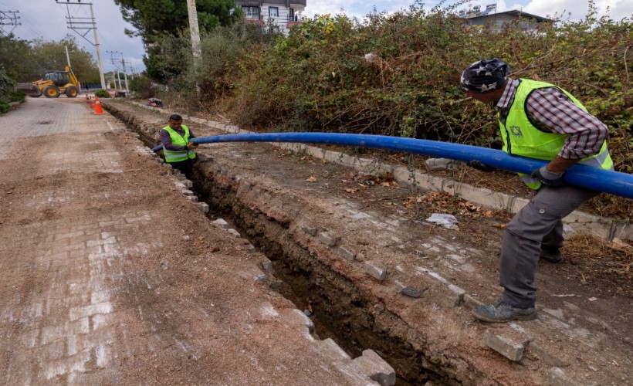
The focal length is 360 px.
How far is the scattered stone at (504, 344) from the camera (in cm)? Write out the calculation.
Endpoints: (483, 335), (523, 355)
Actual size ≈ 28.0 cm
Size in the image = √((523 − 483)² + (355 − 335)²) = 45 px
Distance from the camera = focal length × actual size / size in the image = 360 × 28.0 / 45 = 224.0 cm
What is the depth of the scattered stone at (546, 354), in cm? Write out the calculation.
Endpoints: (528, 344), (565, 367)
Actual size ≈ 26.6 cm
Size in the image = √((565 − 528)² + (367 − 344)²) = 44 px
Distance from the camera = focal length × actual size / size in the image = 360 × 26.6 / 44 = 217.6 cm
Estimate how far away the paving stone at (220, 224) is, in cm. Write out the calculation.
Endpoints: (211, 221), (230, 227)
Actual size ≈ 22.5 cm
Size in the image = √((230 − 211)² + (227 − 221)²) = 20 px
Distance from the camera = focal length × actual size / size in the image = 360 × 22.5 / 20 = 405.0 cm
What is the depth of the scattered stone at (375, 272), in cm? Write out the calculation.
Endpoints: (364, 266), (386, 277)
Actual size ≈ 21.8 cm
Size in the image = √((386 − 364)² + (277 − 266)²) = 25 px
Distance from the camera = focal length × actual size / size in the image = 360 × 21.8 / 25 = 313.9 cm
